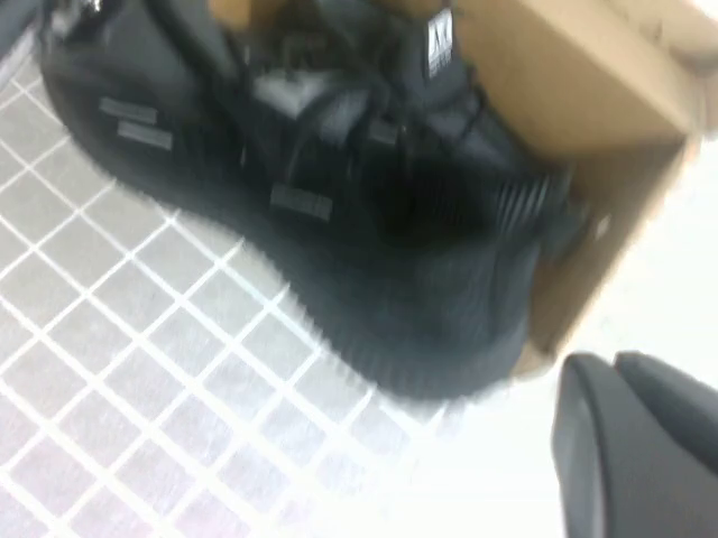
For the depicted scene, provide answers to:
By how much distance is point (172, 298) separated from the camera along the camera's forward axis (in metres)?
0.469

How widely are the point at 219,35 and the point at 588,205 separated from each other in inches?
15.04

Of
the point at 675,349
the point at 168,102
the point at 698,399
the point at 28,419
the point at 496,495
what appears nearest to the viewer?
the point at 698,399

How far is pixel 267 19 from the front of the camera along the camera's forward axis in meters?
0.504

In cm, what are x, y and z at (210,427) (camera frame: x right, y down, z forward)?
(-9.2, 10.0, 44.7)

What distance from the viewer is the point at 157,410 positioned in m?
0.443

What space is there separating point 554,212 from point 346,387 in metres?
0.201

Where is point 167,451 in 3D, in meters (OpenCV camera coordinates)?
(-0.117, 0.112, 0.436)

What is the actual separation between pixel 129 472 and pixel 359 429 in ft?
0.497

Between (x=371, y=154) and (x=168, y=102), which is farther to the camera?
(x=371, y=154)

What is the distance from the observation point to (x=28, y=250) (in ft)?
1.508

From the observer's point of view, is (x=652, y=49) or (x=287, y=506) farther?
(x=652, y=49)

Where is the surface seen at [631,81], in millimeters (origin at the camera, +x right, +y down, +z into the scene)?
(187, -130, 452)

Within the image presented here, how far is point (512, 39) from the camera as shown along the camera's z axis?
0.475m

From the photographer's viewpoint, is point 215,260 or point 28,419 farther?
point 215,260

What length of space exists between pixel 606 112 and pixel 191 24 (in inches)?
12.99

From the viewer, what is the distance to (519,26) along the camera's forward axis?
46.3 centimetres

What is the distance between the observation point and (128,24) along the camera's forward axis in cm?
23.0

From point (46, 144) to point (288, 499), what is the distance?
302mm

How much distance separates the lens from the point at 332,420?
46.5 cm

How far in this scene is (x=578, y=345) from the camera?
0.526 meters

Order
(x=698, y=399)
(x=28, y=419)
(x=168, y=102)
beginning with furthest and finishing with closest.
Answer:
1. (x=28, y=419)
2. (x=168, y=102)
3. (x=698, y=399)

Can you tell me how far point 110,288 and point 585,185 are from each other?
368 millimetres
